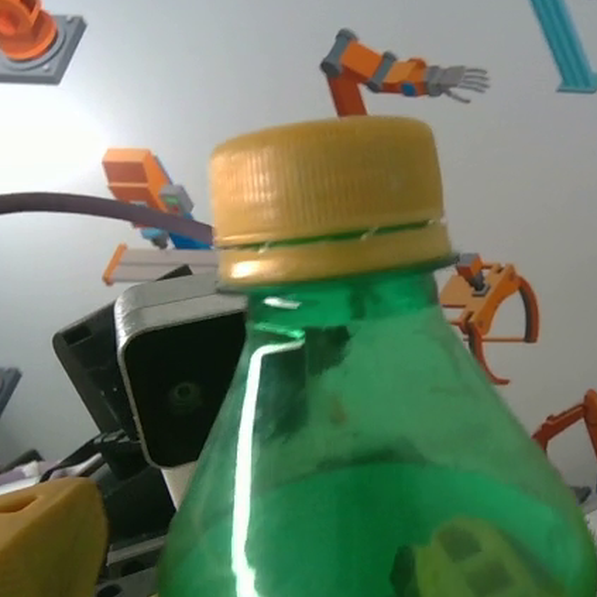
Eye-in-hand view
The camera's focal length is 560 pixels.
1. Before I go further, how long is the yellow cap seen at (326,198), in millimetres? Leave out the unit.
37
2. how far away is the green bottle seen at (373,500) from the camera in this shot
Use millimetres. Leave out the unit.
76
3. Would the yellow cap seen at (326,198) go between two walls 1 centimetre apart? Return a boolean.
False
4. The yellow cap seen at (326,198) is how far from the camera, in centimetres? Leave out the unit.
8.2
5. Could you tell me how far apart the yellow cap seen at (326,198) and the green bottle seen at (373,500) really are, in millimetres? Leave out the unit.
43
